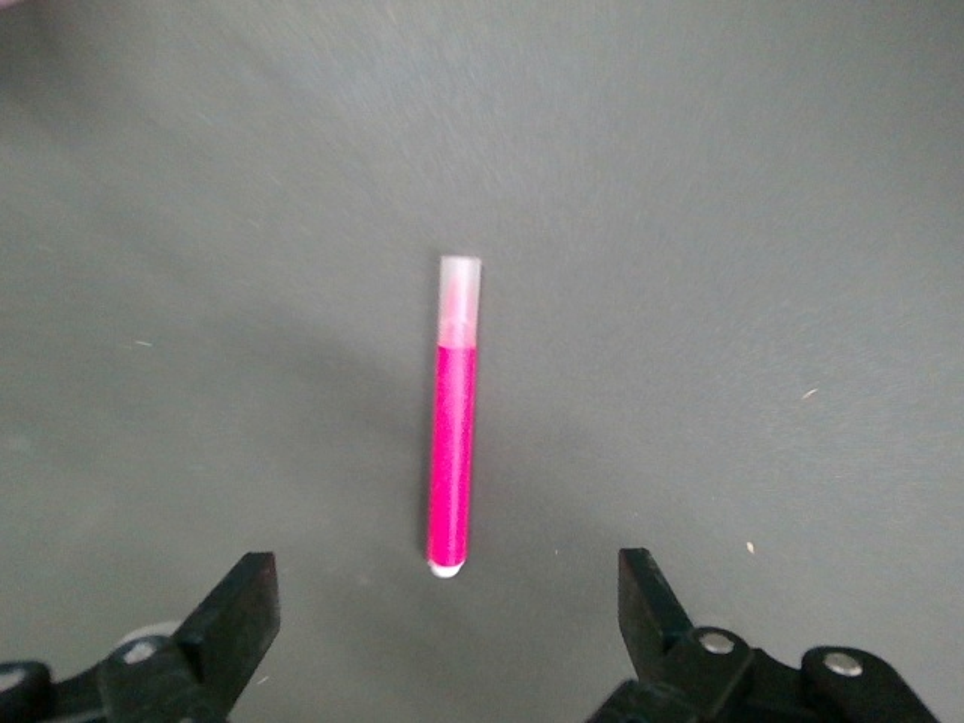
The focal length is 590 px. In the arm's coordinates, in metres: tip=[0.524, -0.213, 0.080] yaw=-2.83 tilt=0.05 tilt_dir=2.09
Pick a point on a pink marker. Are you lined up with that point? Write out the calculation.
Pink marker: at (449, 488)
Where the gripper would land: (460, 495)
Offset right in the picture ≈ -0.004 m
Offset up in the picture ≈ 0.002 m
Picture right, in the arm's axes = (cos(yaw), sin(yaw)) = (cos(-2.83), sin(-2.83)) = (-0.952, -0.307)
Picture up, in the arm's axes = (-sin(yaw), cos(yaw)) = (0.307, -0.952)
Move = offset right × picture right + offset up × picture up = -0.004 × (-0.952, -0.307) + 0.002 × (0.307, -0.952) = (0.004, -0.001) m
Target = tip + move = (0.524, -0.213) + (0.004, -0.001) = (0.528, -0.214) m
Distance to move = √(0.004² + (-0.001)²) = 0.004 m
Lined up (within 0.02 m)? 0.004 < 0.02, so yes
